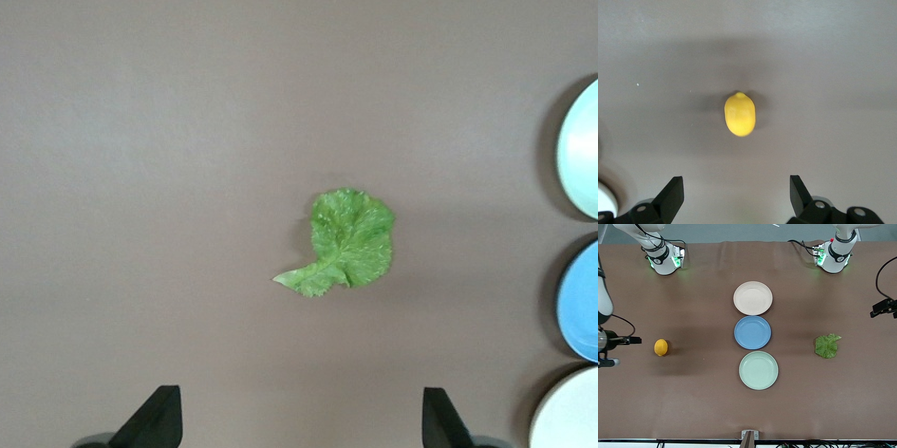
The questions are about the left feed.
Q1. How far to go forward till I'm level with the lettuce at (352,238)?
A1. Approx. 367 mm.

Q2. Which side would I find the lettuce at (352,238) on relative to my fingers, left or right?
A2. Right.

